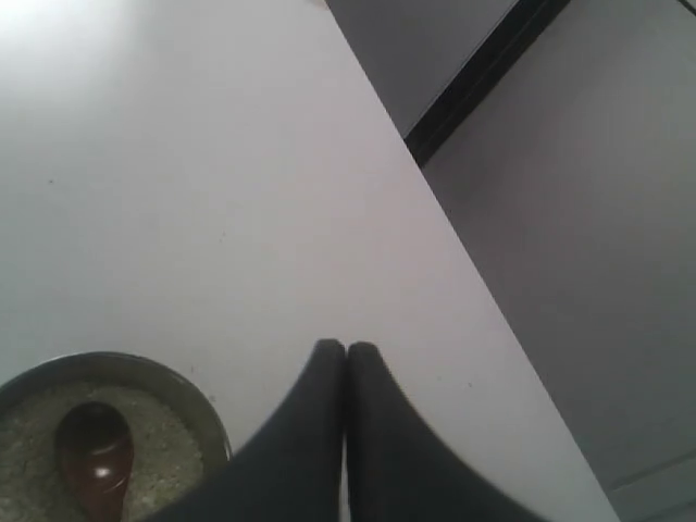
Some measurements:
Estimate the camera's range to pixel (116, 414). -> From the lens, pixel (116, 414) is about 0.317 m away.
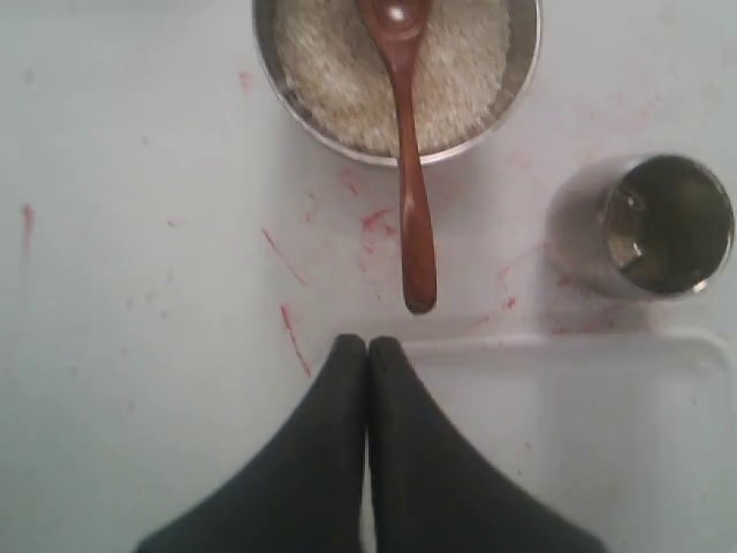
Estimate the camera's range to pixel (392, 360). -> From the lens, pixel (392, 360) is about 0.105 m away.
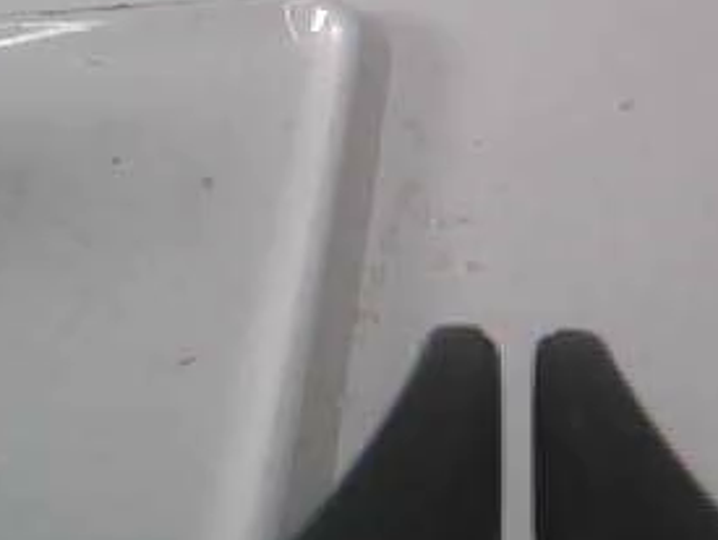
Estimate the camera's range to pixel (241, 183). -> From the lens, pixel (241, 183) is about 0.402 m away.
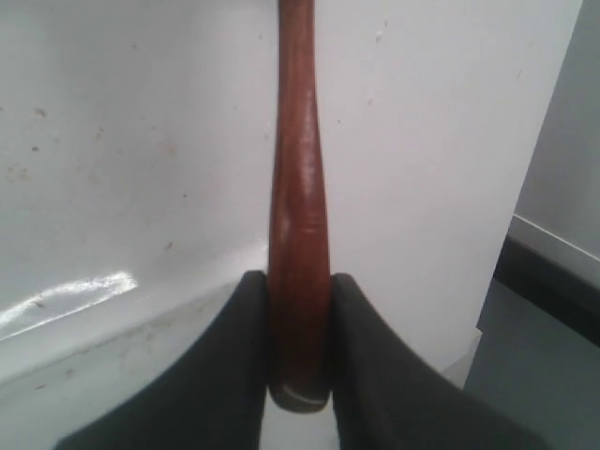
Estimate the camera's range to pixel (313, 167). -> From the lens, pixel (313, 167) is about 0.109 m away.
